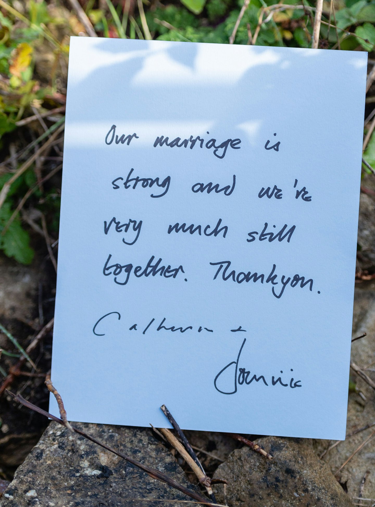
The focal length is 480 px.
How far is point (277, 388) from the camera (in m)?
0.197
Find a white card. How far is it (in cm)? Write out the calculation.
Position in the image: (208, 234)
Edge pixels: (202, 429), (214, 46)
Span in pixels = sqrt((214 - 202)**2 + (429 - 46)**2) = 383 px
Actual span ~ 15.7 cm
Distance = focal length * actual span / span in pixels = 480 * 15.7 / 383 = 19.7 cm
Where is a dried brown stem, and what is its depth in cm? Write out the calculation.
Position in the image: (187, 458)
Edge pixels: (163, 428), (215, 502)
Span in pixels = sqrt((215 - 163)**2 + (502 - 428)**2) = 90 px
Actual span ~ 3.5 cm
Distance = focal length * actual span / span in pixels = 480 * 3.5 / 90 = 18.7 cm
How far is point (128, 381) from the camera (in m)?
0.198
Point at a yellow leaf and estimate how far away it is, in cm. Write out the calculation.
Position in the image: (20, 59)
Edge pixels: (14, 75), (26, 42)
Span in pixels = sqrt((26 - 14)**2 + (75 - 42)**2) = 35 px
Actual span ~ 1.6 cm
Distance = focal length * actual span / span in pixels = 480 * 1.6 / 35 = 21.9 cm
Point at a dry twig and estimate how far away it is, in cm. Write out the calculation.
Position in the image: (188, 452)
Edge pixels: (162, 405), (215, 502)
Span in pixels = sqrt((215 - 162)**2 + (502 - 405)**2) = 111 px
Actual span ~ 4.3 cm
Distance = focal length * actual span / span in pixels = 480 * 4.3 / 111 = 18.6 cm
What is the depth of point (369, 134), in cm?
21.4
